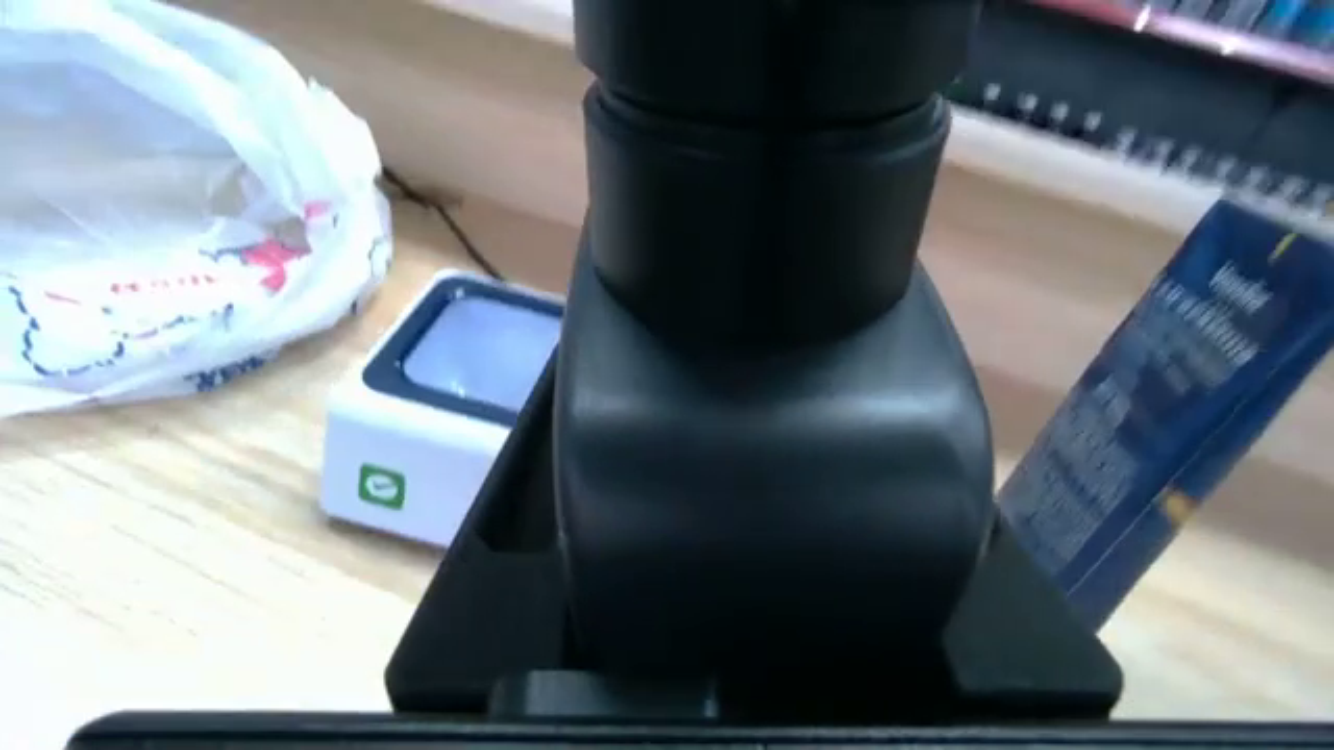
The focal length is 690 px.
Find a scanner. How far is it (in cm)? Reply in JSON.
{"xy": [449, 407], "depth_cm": 26.1}
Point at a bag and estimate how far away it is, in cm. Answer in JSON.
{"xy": [167, 251], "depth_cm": 41.3}
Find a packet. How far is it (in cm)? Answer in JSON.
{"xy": [1168, 438], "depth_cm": 21.5}
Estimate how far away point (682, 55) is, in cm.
5.0
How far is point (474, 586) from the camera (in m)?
0.07
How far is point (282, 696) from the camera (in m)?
0.22
